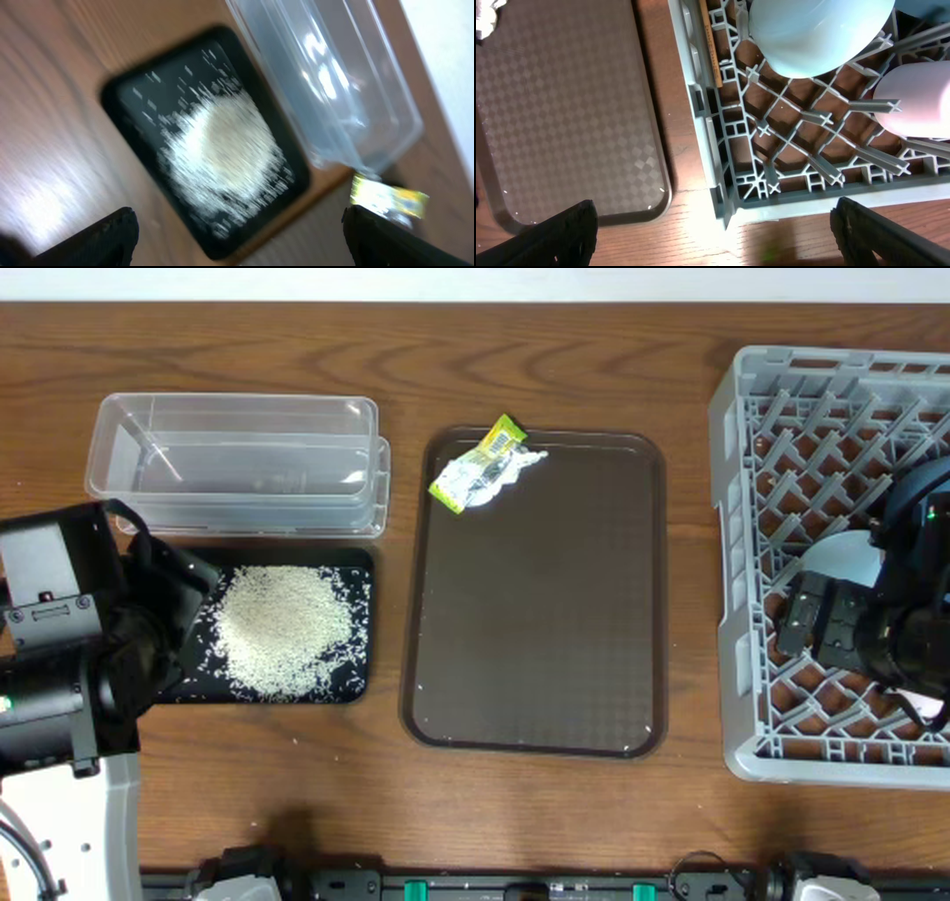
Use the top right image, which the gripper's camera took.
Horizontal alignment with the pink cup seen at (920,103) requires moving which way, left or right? right
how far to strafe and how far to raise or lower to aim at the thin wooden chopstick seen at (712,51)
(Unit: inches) right 0.0 inches / up 1.6 inches
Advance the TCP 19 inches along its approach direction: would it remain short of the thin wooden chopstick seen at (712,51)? nope
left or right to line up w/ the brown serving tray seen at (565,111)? left
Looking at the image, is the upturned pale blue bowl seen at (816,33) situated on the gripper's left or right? right
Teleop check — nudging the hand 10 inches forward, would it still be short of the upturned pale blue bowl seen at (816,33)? nope
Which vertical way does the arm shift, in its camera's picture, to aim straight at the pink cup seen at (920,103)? up
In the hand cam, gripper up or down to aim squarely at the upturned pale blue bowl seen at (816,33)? up
